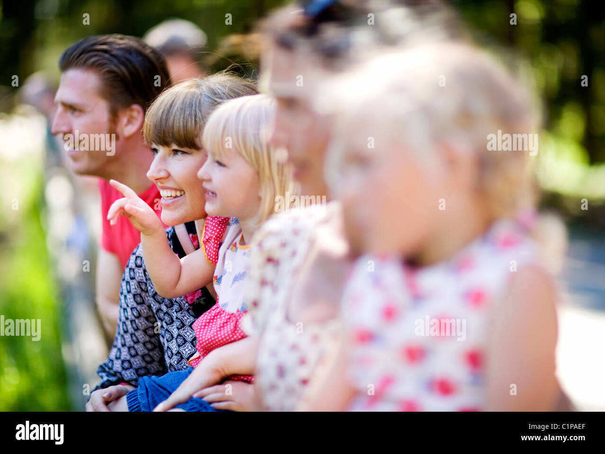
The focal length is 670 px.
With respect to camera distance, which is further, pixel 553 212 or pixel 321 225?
pixel 553 212

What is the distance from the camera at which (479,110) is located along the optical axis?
4.01 ft

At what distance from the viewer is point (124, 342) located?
2.33 m

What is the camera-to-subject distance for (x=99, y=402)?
2226mm

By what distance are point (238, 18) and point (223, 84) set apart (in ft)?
36.7

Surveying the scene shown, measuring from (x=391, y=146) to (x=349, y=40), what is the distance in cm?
45

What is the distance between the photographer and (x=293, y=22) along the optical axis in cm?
168

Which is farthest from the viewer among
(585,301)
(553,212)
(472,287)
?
(553,212)

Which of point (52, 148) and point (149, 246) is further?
point (52, 148)

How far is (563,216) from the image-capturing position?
12164 mm

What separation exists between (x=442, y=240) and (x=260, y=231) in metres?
0.58

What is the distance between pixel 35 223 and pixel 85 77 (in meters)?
4.09

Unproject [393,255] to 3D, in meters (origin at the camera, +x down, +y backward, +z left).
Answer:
(0.06, -1.29, -0.18)

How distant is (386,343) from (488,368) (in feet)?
0.62

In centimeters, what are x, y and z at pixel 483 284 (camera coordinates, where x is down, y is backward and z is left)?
(10, -121, -33)

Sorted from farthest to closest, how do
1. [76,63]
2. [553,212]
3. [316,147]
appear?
[553,212] > [76,63] > [316,147]

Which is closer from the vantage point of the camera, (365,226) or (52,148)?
(365,226)

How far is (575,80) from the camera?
13439 millimetres

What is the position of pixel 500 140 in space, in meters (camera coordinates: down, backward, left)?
(-0.16, -1.24, -0.37)

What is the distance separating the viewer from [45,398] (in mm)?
4319

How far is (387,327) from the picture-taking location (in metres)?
1.27

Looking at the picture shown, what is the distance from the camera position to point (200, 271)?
212 centimetres

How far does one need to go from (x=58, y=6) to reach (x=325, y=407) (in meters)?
9.96
